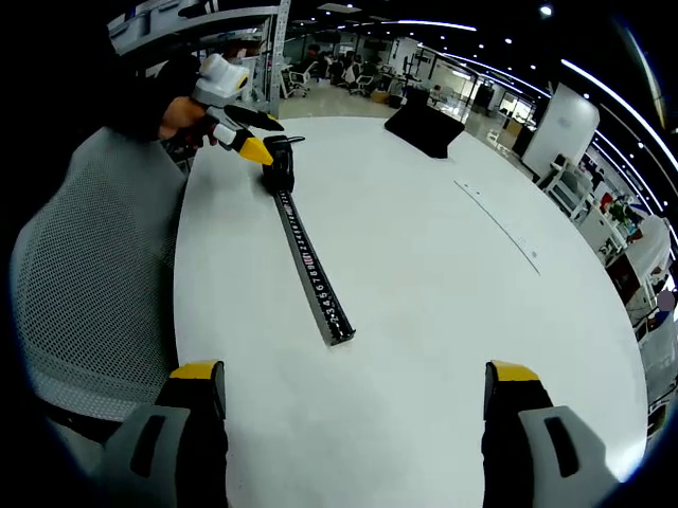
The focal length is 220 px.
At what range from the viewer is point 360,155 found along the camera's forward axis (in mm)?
478

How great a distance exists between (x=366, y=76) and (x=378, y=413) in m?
5.86

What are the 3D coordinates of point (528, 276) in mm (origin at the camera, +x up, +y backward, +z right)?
(-32, -323, 340)

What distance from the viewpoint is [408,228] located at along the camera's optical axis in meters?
0.34

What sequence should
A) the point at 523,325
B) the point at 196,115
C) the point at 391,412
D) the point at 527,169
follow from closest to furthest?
the point at 391,412 → the point at 196,115 → the point at 523,325 → the point at 527,169

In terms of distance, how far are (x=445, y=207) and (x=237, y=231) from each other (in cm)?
36.5

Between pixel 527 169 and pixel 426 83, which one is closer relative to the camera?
pixel 527 169

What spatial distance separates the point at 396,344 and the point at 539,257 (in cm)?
41.6

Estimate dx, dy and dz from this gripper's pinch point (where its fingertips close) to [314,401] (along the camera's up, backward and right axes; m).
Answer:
(-0.069, -0.050, -0.035)

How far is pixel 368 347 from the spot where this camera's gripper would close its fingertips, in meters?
0.10

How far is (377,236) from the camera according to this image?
0.32 m

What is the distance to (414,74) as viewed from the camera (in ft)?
13.13

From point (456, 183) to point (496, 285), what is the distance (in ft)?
0.95

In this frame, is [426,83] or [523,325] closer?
[523,325]

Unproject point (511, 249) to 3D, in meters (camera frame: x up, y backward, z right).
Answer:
(0.021, -0.362, 0.325)

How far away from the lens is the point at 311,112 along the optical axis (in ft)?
9.67

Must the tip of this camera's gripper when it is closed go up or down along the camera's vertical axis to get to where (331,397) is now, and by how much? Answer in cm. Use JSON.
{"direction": "down", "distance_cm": 6.7}

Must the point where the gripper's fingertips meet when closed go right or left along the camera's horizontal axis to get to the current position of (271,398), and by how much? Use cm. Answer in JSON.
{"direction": "left", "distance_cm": 7.4}

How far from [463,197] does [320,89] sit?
5698mm

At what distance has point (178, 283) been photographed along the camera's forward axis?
0.726 ft

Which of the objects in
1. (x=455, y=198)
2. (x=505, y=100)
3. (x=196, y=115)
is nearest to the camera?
(x=196, y=115)

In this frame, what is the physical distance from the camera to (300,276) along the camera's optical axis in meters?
0.26

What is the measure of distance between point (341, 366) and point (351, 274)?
11.1 centimetres

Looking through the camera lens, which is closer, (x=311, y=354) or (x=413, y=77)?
(x=311, y=354)

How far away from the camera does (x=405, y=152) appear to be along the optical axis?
1.747 feet

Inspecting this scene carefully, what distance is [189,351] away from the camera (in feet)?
0.58

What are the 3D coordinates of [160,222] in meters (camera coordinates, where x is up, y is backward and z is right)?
(0.058, -0.260, -0.296)
